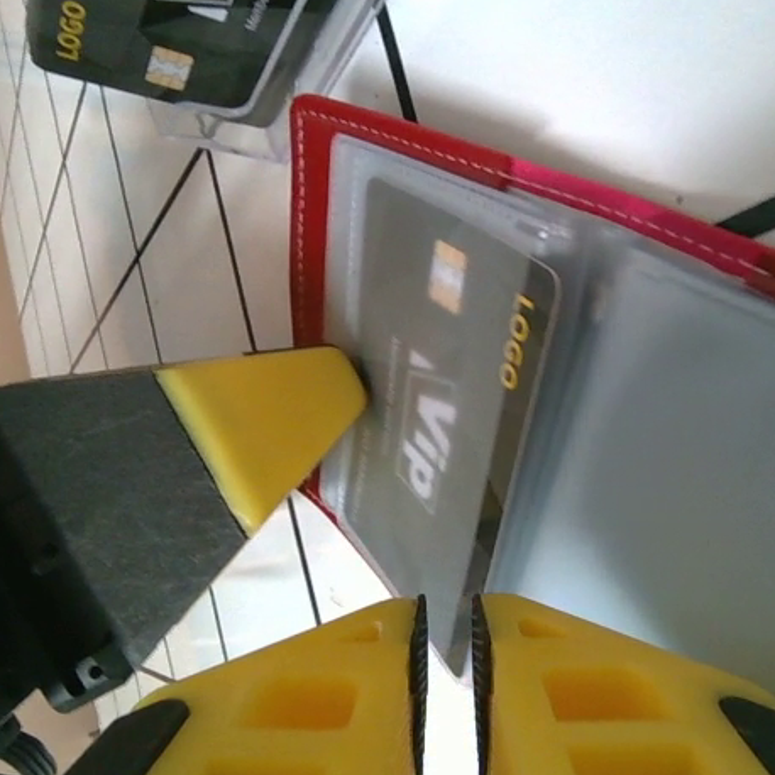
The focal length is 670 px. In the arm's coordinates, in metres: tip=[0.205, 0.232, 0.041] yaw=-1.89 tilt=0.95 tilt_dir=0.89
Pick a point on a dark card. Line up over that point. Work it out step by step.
Dark card: pixel (445, 369)
Going straight down, the gripper lands at: (593, 570)
Gap right in the picture ≈ -0.025 m
Gap up in the picture ≈ 0.032 m
Picture right, in the arm's axes = (cos(yaw), sin(yaw)) = (cos(-1.89), sin(-1.89)) = (-0.314, -0.949)
Picture up, in the arm's axes = (-sin(yaw), cos(yaw)) = (0.949, -0.314)
Move = gap right × picture right + gap up × picture up = -0.025 × (-0.314, -0.949) + 0.032 × (0.949, -0.314) = (0.038, 0.014) m
New position = tip + move = (0.205, 0.232) + (0.038, 0.014) = (0.243, 0.246) m
Distance to move = √(0.038² + 0.014²) = 0.040 m
Lined up to begin with (within 0.02 m)? 0.040 ≥ 0.02, so no
